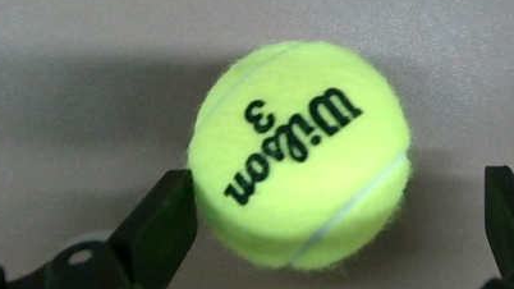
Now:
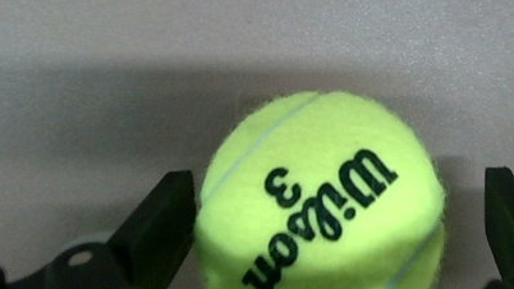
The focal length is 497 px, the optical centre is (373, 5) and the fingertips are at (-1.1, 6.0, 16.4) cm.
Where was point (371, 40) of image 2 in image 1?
[363, 1]
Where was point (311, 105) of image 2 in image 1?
[291, 51]
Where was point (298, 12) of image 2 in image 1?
out of view
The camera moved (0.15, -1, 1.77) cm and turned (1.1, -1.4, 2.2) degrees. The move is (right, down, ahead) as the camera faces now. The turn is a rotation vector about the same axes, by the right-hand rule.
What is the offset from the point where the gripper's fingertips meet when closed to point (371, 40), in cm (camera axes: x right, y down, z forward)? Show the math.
In image 1: (363, 1)
Lens distortion: small
Corrected for the turn = (363, 1) rotated by (-1.1, 1.4, -2.2) degrees = (375, 11)
Parallax in y = 11 - 40 = -29 px
Pixels from centre = 11 - 5 = 6 px
Depth = (focal length * move down - pixels from centre * move ahead) / parallax = (497 * (-1) - 6 * 1.77) / (-29) = (-497 - 10.62) / (-29) = -507.62 / (-29) = 17.5 cm
Right of the camera = (x - centre x) * depth / focal length = (371 - 373) * 17.5 / 497 = -0.1 cm
Down from the camera = (y - centre y) * depth / focal length = (40 - 5) * 17.5 / 497 = 1.2 cm
From the fingertips = (right, down, depth) - fingertips = (-0.1, 1.2, 17.5) - (-1.1, 6.0, 16.4) = (1.0, -4.8, 1.1) cm
Between the fingers? no
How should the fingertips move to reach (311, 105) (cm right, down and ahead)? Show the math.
In image 1: (291, 51)
Lens distortion: small
Corrected for the turn = (291, 51) rotated by (-1.1, 1.4, -2.2) degrees = (305, 63)
Parallax in y = 63 - 105 = -42 px
Pixels from centre = 63 - 5 = 58 px
Depth = (focal length * move down - pixels from centre * move ahead) / parallax = (497 * (-1) - 58 * 1.77) / (-42) = (-497 - 102.66) / (-42) = -599.66 / (-42) = 14.3 cm
Right of the camera = (x - centre x) * depth / focal length = (311 - 373) * 14.3 / 497 = -1.8 cm
Down from the camera = (y - centre y) * depth / focal length = (105 - 5) * 14.3 / 497 = 2.9 cm
From the fingertips = (right, down, depth) - fingertips = (-1.8, 2.9, 14.3) - (-1.1, 6.0, 16.4) = (-0.7, -3.1, -2.1) cm
Between the fingers? no
